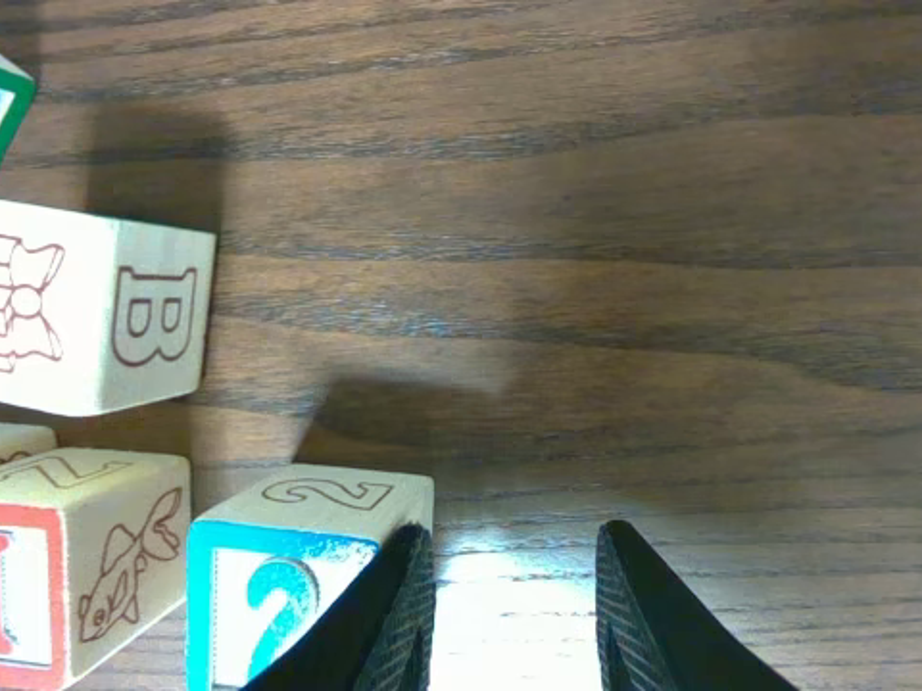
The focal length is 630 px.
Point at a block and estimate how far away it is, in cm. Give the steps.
Pixel: (66, 290)
Opposite edges: (45, 409), (77, 214)
Apparent size = √((77 - 45)² + (409 - 214)²) = 198 px
Physical size ≈ 2.9 cm
Distance from the camera = focal length · physical size / apparent size = 630 · 2.9 / 198 = 9.2 cm
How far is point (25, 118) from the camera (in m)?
0.12
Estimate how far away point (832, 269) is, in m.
0.10
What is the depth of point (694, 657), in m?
0.06
